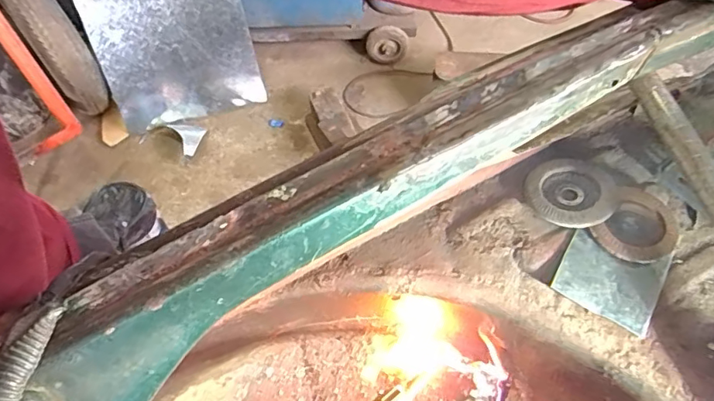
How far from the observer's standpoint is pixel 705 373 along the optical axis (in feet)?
1.459

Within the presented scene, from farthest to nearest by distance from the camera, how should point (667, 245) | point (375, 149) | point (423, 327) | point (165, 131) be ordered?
point (165, 131)
point (423, 327)
point (667, 245)
point (375, 149)

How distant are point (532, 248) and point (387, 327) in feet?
0.598

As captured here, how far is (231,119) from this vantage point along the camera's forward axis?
182.1 cm

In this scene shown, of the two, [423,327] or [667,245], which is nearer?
[667,245]

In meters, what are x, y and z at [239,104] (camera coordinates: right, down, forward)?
(-0.412, -0.336, 1.827)

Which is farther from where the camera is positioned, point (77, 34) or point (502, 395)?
point (77, 34)

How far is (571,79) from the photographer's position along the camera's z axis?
29.3 cm

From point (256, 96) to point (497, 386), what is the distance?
1461 mm

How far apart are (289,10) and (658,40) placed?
1.647 m

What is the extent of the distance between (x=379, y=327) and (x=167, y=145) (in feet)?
4.491

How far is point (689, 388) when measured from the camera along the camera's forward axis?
43.5 centimetres

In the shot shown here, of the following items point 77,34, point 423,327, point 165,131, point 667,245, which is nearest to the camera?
point 667,245

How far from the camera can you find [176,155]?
1.715 m

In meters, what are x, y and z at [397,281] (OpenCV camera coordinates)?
(0.039, 0.078, 0.499)

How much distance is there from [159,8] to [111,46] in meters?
0.192

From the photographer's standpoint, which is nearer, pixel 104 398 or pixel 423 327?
pixel 104 398

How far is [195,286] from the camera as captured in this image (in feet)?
0.766

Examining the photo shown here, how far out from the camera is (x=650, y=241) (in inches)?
19.54

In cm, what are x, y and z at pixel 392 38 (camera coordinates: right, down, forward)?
(12.5, -57.5, 184.5)

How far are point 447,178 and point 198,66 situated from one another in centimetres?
161.9

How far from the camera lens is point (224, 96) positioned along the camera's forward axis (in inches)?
70.65

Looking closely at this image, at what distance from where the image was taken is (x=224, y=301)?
0.251 m
